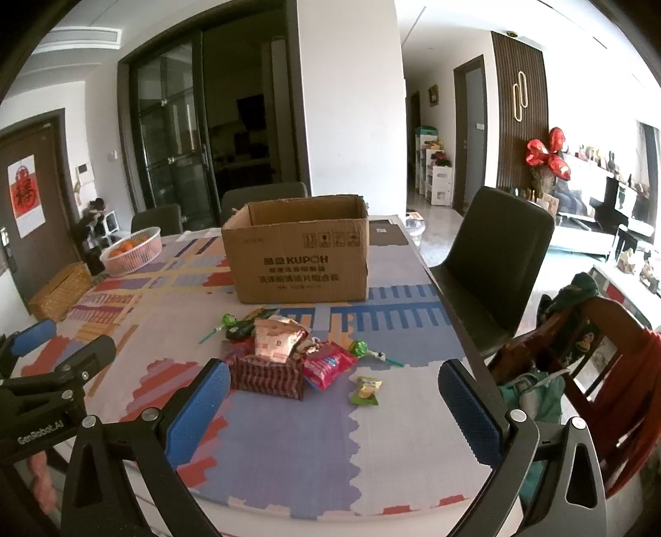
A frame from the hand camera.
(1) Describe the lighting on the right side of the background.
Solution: Very bright and overexposed.
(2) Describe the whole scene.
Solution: A dining table with a colorful patterned cloth holds a cardboard box, a basket of fruit and a small pile of snack packets. Dark chairs stand around it, and a bright living area with red balloons is visible behind. Black gripper arms with blue pads reach in from the lower edge.
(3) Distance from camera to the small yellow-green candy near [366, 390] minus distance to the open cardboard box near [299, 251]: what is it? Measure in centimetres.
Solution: -10.9
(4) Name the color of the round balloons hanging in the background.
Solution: They're heart-shaped, and they're red.
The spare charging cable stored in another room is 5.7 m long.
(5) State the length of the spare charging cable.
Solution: The spare charging cable is 5.7 m long.
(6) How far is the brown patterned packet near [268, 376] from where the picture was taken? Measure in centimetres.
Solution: 28.4
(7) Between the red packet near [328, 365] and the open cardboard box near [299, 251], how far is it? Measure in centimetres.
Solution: 17.6
